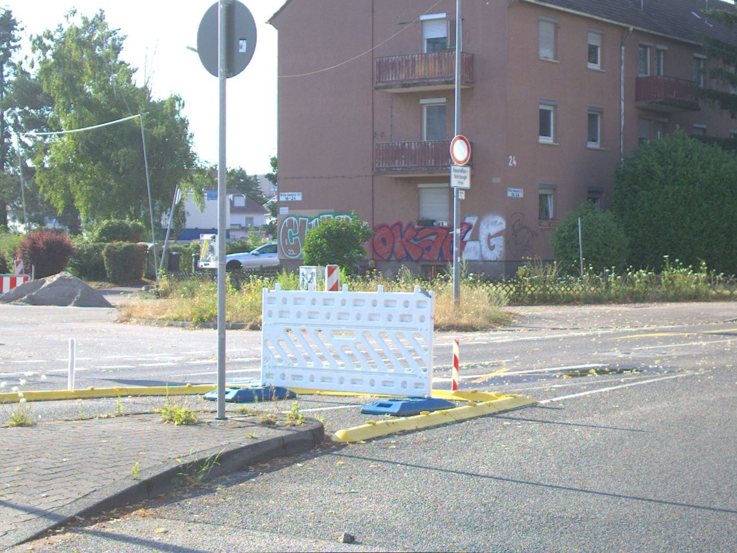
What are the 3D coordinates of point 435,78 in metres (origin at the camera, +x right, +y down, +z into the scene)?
(2.15, -6.34, 50.87)

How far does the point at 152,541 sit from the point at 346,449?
3.65 meters

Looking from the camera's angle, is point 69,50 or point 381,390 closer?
point 381,390

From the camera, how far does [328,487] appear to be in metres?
9.77

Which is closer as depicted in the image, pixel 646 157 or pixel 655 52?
pixel 646 157

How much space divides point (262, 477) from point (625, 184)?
4735 centimetres

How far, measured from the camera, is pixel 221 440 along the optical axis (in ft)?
35.6

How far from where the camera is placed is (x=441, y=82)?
50621 millimetres

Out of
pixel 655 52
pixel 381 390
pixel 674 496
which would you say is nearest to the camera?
pixel 674 496

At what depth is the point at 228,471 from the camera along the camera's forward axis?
10.0 metres

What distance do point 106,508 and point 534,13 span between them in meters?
44.0

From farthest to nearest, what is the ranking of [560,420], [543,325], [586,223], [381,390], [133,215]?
[133,215] → [586,223] → [543,325] → [381,390] → [560,420]

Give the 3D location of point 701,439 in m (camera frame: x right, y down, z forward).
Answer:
(2.62, 1.28, 12.46)

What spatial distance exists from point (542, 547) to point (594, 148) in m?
47.2

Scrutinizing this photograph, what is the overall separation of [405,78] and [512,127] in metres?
3.95

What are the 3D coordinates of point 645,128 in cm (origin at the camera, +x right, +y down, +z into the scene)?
(1006, -533, 5741)

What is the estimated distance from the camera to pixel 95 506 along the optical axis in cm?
857

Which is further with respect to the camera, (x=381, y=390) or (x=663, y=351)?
(x=663, y=351)

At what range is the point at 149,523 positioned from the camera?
27.7 ft

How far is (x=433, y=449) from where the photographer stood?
11.5 meters

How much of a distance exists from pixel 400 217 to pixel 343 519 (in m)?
44.5

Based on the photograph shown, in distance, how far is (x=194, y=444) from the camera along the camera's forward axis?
10.4 m

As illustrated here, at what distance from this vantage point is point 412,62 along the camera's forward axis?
168ft
